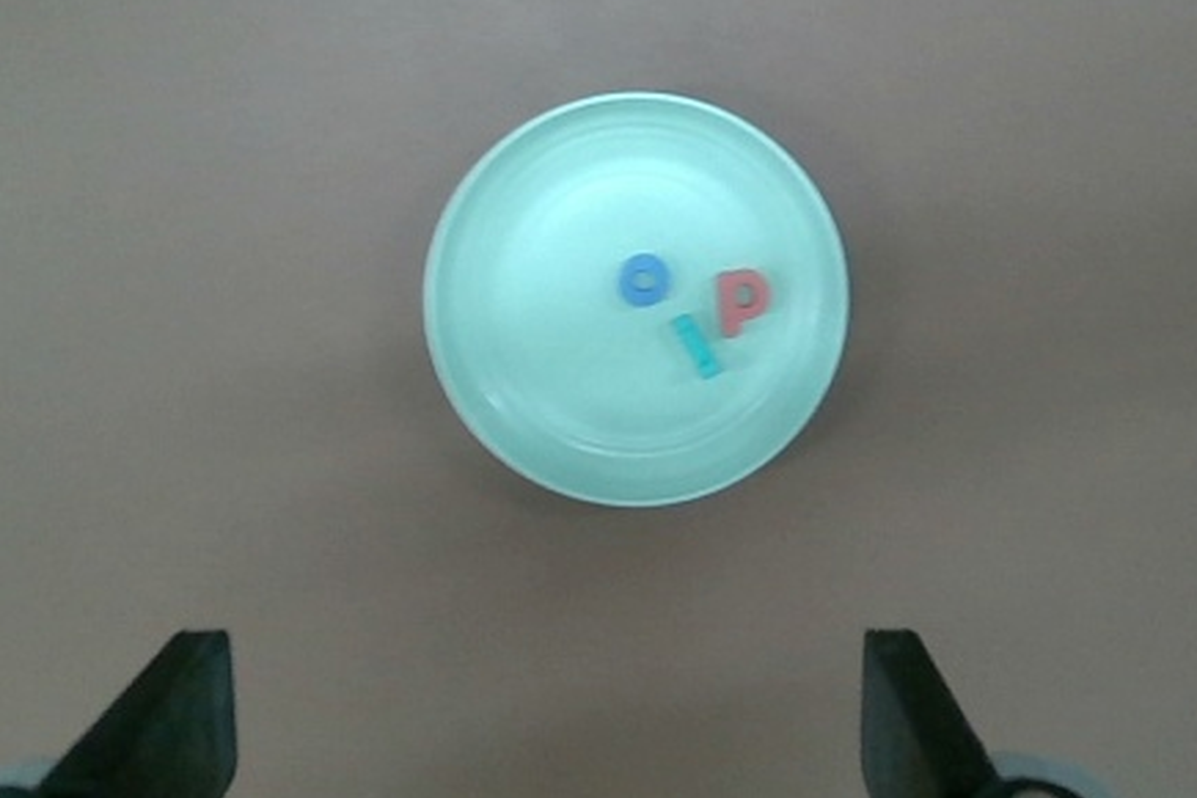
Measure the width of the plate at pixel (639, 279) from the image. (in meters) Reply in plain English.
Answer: Around 0.198 meters, I'd say.
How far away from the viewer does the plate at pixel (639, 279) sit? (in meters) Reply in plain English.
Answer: The depth is 0.519 meters.
